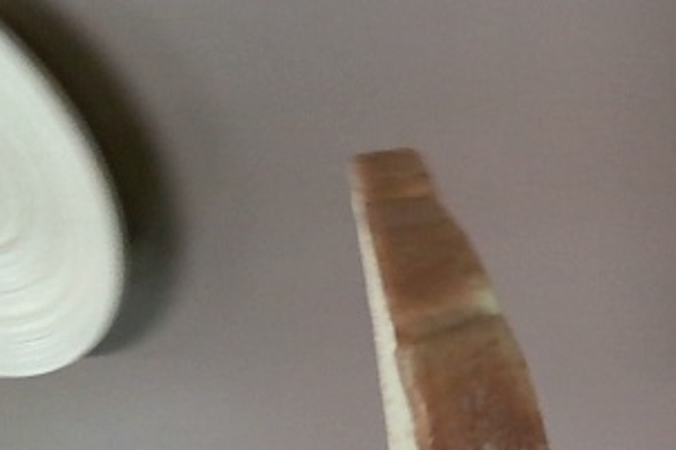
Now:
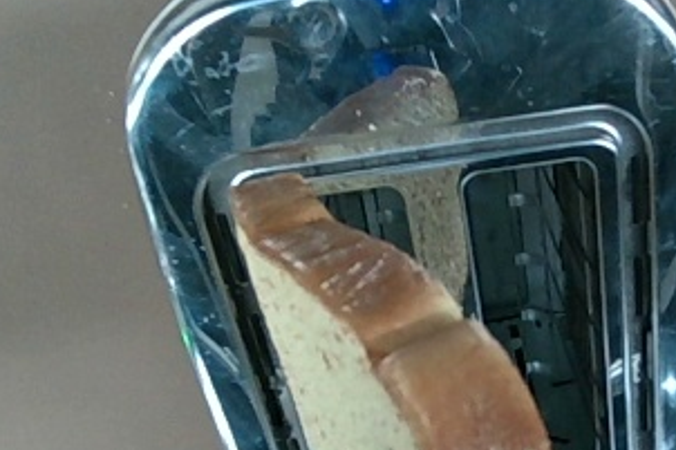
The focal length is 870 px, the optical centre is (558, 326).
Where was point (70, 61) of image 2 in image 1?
out of view
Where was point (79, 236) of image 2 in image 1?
out of view
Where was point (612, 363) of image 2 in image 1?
out of view
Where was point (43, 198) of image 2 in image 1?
out of view
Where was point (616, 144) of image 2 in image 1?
out of view
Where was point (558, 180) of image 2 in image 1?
out of view
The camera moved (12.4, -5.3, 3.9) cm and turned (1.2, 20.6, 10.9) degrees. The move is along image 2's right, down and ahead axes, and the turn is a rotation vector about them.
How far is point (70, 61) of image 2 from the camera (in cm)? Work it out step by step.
Match in image 1: out of view, so can't triangulate
Depth by eye ≈ 36.3 cm
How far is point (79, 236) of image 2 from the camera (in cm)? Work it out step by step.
Match in image 1: out of view, so can't triangulate
Depth by eye ≈ 40.2 cm
